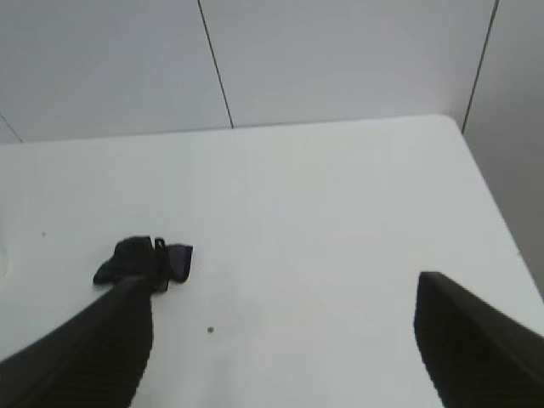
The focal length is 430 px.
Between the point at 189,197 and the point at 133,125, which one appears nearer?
the point at 189,197

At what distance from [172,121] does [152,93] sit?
0.060 meters

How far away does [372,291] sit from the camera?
1.570 ft

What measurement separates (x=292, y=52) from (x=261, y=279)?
1.062 feet

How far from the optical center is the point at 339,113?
0.702m

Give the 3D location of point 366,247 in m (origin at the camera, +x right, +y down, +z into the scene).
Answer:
(0.111, 0.064, 0.525)

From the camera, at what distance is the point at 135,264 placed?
0.493 meters

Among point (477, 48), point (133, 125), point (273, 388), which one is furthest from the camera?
point (133, 125)

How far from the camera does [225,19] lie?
0.588 metres

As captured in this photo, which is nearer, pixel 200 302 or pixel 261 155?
pixel 200 302

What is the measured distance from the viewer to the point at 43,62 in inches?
26.02

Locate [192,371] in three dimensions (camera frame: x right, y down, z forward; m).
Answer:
(-0.081, 0.174, 0.430)

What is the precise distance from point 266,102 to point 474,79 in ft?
1.015

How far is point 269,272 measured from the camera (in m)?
0.512

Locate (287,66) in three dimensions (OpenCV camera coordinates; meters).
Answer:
(0.019, -0.187, 0.638)

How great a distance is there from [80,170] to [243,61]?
32.0 centimetres

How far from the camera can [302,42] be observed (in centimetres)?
60.9

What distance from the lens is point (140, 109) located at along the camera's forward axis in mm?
714

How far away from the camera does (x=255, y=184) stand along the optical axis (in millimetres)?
635

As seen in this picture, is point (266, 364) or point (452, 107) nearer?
point (266, 364)

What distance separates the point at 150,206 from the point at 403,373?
0.397 metres

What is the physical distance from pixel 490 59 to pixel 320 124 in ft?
0.865

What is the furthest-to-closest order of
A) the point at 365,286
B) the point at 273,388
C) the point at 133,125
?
the point at 133,125 → the point at 365,286 → the point at 273,388
